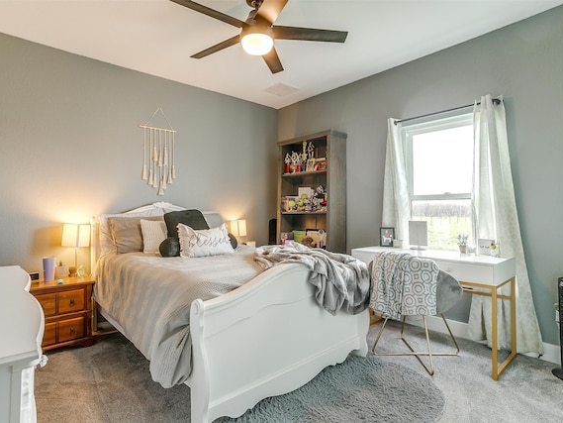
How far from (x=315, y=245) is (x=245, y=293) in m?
2.43

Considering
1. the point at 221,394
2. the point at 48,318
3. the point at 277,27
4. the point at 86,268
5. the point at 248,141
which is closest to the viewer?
the point at 221,394

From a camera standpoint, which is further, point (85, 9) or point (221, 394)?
point (85, 9)

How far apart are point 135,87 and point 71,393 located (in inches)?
113

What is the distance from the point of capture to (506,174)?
8.45ft

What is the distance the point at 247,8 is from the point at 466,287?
2810 mm

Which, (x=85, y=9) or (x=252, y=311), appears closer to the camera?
(x=252, y=311)

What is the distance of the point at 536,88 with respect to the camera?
8.10ft

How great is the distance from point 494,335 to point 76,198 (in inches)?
144

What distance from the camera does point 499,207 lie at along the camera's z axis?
2.55m

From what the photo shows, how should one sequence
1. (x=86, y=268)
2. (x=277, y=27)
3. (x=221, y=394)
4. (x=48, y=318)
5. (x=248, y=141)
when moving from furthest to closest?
(x=248, y=141), (x=86, y=268), (x=48, y=318), (x=277, y=27), (x=221, y=394)

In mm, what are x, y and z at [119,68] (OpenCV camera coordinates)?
(-1692, -1486, 3366)

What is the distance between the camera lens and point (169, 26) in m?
2.63

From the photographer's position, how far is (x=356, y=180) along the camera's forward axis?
375 cm

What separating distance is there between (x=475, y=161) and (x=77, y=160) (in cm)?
364

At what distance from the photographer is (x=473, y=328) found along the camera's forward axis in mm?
2707

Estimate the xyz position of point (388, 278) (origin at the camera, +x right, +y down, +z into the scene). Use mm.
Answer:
(724, 456, 2176)

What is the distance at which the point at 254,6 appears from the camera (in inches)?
82.3

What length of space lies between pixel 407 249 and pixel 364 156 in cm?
119

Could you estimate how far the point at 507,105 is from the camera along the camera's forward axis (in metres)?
2.62

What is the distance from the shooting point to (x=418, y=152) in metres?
3.28

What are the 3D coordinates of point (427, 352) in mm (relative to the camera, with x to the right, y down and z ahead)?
(1142, 1095, 2502)
